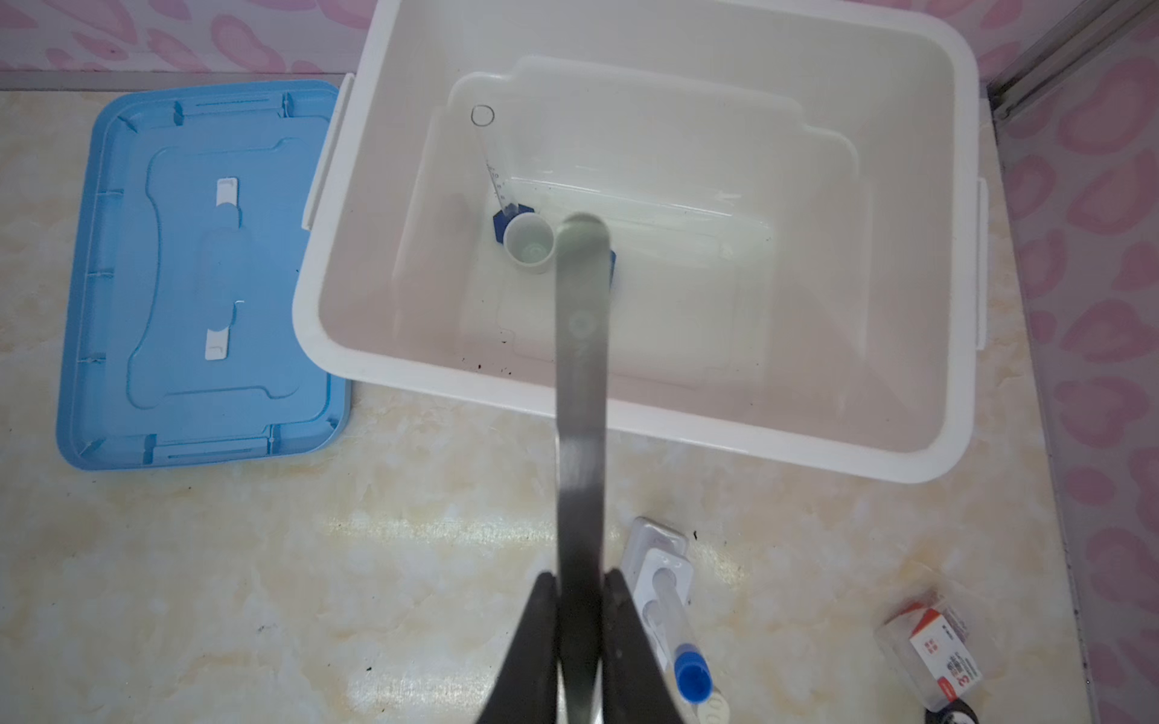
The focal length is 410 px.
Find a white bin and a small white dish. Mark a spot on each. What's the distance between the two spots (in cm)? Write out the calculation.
White bin: at (783, 439), depth ≈ 18.6 cm
Small white dish: at (530, 243), depth ≈ 36.0 cm
Offset across the image ≈ 18.9 cm
Depth offset = 36.0 - 18.6 = 17.4 cm
Distance = √(offset across the image² + depth offset²) = √(18.9² + 17.4²) = 25.7 cm
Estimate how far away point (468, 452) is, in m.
0.355
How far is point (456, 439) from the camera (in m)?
0.357
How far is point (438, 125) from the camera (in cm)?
27.6
